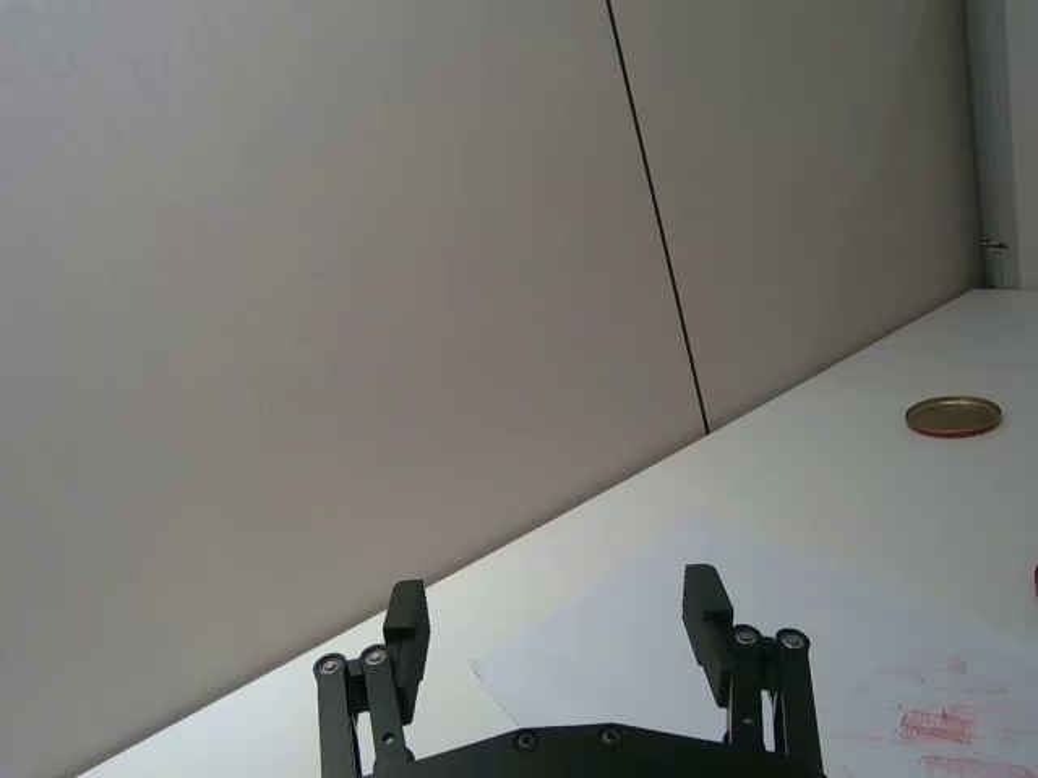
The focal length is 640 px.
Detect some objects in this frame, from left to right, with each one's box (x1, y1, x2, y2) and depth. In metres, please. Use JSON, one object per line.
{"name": "white paper sheet", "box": [474, 532, 1038, 778], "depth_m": 0.297}
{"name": "gold jar lid", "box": [905, 395, 1002, 438], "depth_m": 0.514}

